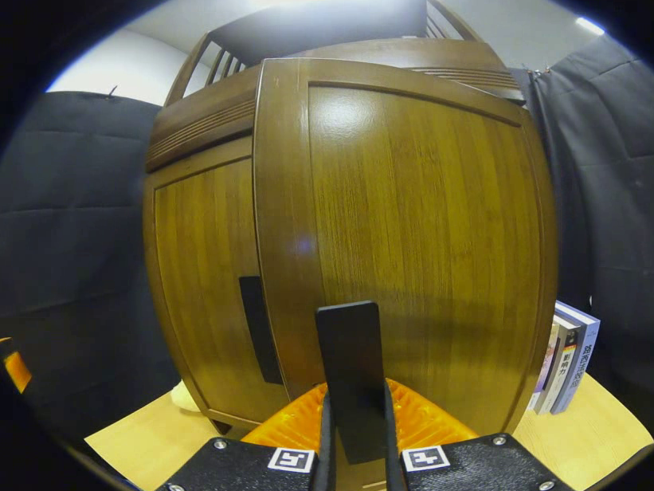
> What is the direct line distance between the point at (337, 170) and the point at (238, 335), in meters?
approx. 0.262 m
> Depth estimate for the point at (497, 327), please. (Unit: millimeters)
approx. 166 mm
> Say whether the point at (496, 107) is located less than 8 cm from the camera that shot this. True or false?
false
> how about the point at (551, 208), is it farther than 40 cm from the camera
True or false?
false
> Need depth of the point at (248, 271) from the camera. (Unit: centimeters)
approx. 28.4 cm
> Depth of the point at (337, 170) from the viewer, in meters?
approx. 0.151 m
